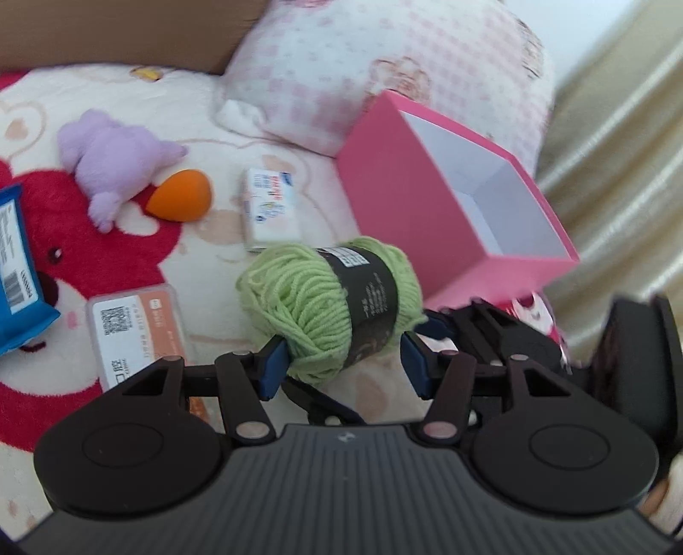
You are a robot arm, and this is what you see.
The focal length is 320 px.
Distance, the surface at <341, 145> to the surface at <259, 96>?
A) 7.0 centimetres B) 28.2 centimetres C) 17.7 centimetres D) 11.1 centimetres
D) 11.1 centimetres
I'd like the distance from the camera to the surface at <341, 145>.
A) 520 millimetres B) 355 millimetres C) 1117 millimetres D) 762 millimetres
B) 355 millimetres
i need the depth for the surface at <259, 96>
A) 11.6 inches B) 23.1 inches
A) 11.6 inches
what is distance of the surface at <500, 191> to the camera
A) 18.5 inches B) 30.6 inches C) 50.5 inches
A) 18.5 inches
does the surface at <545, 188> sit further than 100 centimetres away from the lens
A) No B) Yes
A) No
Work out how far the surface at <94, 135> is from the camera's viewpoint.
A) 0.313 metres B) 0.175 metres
B) 0.175 metres
